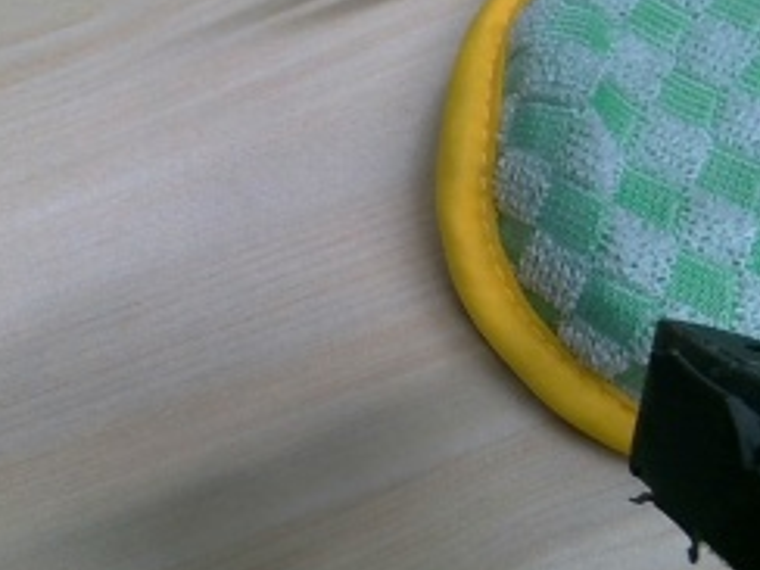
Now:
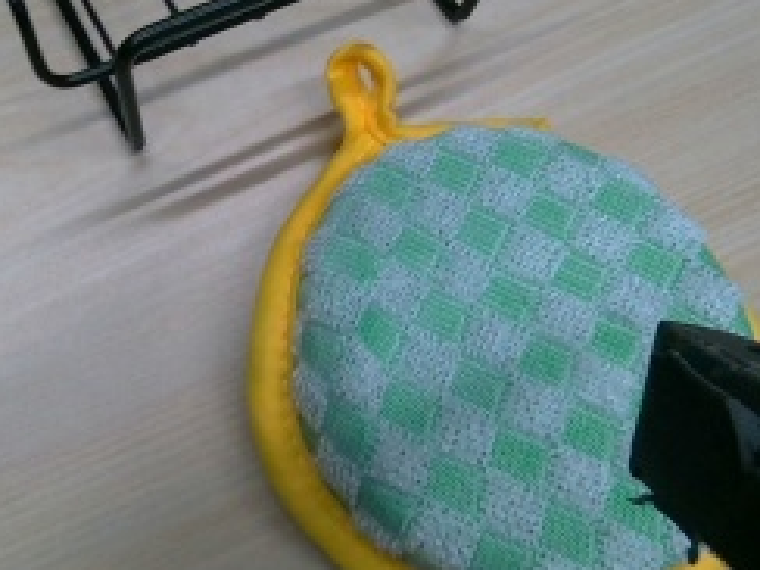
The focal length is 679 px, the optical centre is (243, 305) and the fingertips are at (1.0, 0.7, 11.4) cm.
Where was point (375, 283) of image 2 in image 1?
[608, 54]
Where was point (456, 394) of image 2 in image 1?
[705, 185]
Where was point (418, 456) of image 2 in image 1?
[661, 250]
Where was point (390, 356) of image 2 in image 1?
[626, 138]
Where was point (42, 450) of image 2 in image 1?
[195, 254]
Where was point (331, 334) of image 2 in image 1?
[557, 108]
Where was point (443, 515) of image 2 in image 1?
[691, 319]
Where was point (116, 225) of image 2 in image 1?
[277, 23]
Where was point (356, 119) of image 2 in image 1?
out of view
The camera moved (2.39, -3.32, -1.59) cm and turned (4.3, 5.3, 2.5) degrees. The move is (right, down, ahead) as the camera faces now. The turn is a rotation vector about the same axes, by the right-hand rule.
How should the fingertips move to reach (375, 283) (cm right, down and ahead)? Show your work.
Match in image 1: (608, 54)
Lens distortion: small
Corrected for the turn = (608, 54) rotated by (-4.3, -5.3, -2.5) degrees = (514, 106)
Disparity in y = 106 − 283 = -177 px
Pixels from centre = 106 − 305 = -199 px
Depth = (focal length × move down − pixels from centre × move ahead) ÷ disparity = (679 × (-3.32) − (-199) × (-1.59)) ÷ (-177) = (-2254.28 − 316.41) ÷ (-177) = -2570.69 ÷ (-177) = 14.5 cm
Right of the camera = (x − centre x) × depth ÷ focal length = (375 − 243) × 14.5 ÷ 679 = 2.8 cm
Down from the camera = (y − centre y) × depth ÷ focal length = (283 − 305) × 14.5 ÷ 679 = -0.5 cm
Offset = (right, down, depth) − fingertips = (2.8, -0.5, 14.5) − (1.0, 0.7, 11.4) = (1.8, -1.2, 3.1) cm
Would closing now pinch that exact spot? no
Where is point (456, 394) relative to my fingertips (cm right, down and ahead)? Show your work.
Match in image 1: (705, 185)
Lens distortion: small
Corrected for the turn = (705, 185) rotated by (-4.3, -5.3, -2.5) degrees = (610, 225)
Disparity in y = 225 − 394 = -169 px
Pixels from centre = 225 − 305 = -80 px
Depth = (focal length × move down − pixels from centre × move ahead) ÷ disparity = (679 × (-3.32) − (-80) × (-1.59)) ÷ (-169) = (-2254.28 − 127.2) ÷ (-169) = -2381.48 ÷ (-169) = 14.1 cm
Right of the camera = (x − centre x) × depth ÷ focal length = (456 − 243) × 14.1 ÷ 679 = 4.4 cm
Down from the camera = (y − centre y) × depth ÷ focal length = (394 − 305) × 14.1 ÷ 679 = 1.8 cm
Offset = (right, down, depth) − fingertips = (4.4, 1.8, 14.1) − (1.0, 0.7, 11.4) = (3.4, 1.1, 2.7) cm
Would closing now pinch that exact spot? no
